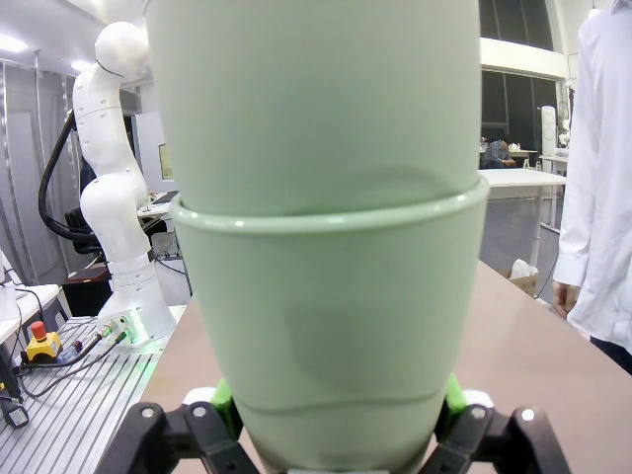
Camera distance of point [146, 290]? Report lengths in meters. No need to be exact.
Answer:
0.76m
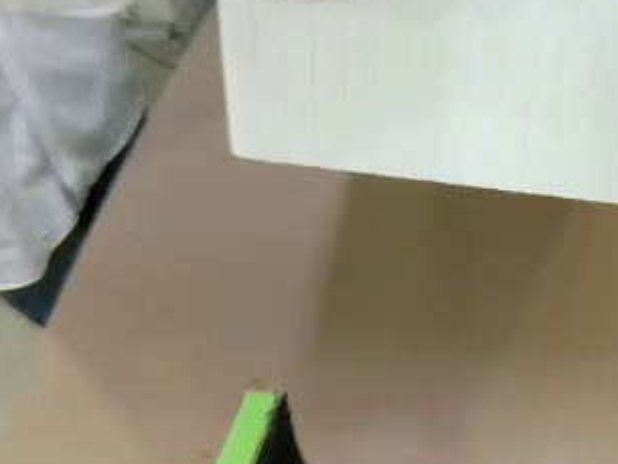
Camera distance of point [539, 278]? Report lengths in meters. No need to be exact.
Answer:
0.48m
